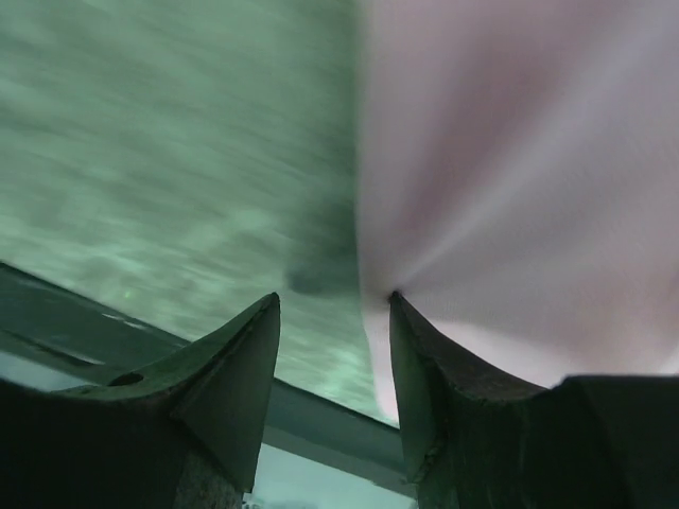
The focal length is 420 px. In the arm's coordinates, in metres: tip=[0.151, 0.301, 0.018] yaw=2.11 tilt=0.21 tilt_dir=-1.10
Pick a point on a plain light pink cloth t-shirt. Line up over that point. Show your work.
Plain light pink cloth t-shirt: at (520, 185)
Where the gripper would land: (337, 289)
Offset right in the picture ≈ 0.047 m
Offset up in the picture ≈ 0.058 m
Picture right, in the arm's axes = (cos(yaw), sin(yaw)) = (cos(2.11), sin(2.11)) = (-0.513, 0.858)
Picture up, in the arm's axes = (-sin(yaw), cos(yaw)) = (-0.858, -0.513)
Move = offset right × picture right + offset up × picture up = 0.047 × (-0.513, 0.858) + 0.058 × (-0.858, -0.513) = (-0.074, 0.011) m
Target = tip + move = (0.151, 0.301) + (-0.074, 0.011) = (0.077, 0.312) m
Length of the move = √((-0.074)² + 0.011²) = 0.075 m
Lined up before moving (within 0.02 m)? 0.075 ≥ 0.02, so no
